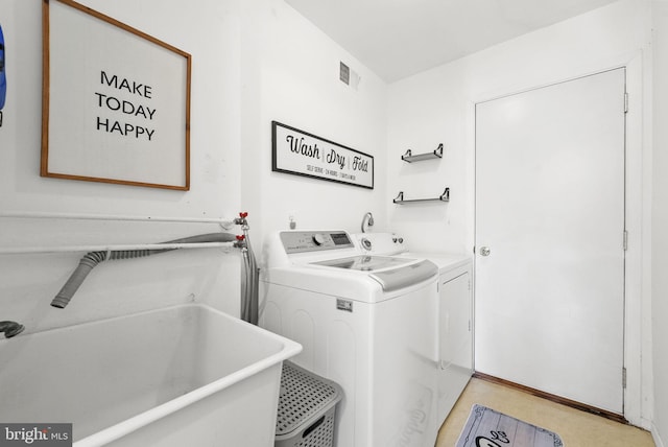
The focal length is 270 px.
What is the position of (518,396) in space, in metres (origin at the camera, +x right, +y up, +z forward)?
(1.31, -1.23, 1.92)

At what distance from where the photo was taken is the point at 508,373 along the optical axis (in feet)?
6.72

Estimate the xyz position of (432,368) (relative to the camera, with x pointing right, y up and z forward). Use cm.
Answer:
(49, -72, 135)

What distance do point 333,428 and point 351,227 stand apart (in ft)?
4.74

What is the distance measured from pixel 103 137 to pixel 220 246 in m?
0.59

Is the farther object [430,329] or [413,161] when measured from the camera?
[413,161]

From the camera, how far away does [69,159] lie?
2.89ft

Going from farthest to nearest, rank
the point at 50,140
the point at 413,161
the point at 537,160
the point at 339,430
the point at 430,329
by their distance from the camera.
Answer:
1. the point at 413,161
2. the point at 537,160
3. the point at 430,329
4. the point at 339,430
5. the point at 50,140

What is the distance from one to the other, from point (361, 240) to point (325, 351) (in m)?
0.93

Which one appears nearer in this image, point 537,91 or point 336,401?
point 336,401

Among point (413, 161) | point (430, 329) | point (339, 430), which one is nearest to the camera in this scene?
point (339, 430)

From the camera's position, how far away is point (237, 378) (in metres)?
0.59

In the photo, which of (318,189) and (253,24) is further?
(318,189)

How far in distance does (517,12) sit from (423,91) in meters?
0.83

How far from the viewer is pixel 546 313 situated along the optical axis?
192cm

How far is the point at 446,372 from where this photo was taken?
1621 millimetres

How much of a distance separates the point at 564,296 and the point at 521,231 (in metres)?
0.50

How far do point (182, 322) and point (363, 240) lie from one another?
121 cm

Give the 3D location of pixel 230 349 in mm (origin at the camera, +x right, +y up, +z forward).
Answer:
(-361, -437, 941)

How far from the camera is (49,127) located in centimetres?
84

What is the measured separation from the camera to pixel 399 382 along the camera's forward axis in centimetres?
109

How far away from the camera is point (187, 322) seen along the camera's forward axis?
1.11m

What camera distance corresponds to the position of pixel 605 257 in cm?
172
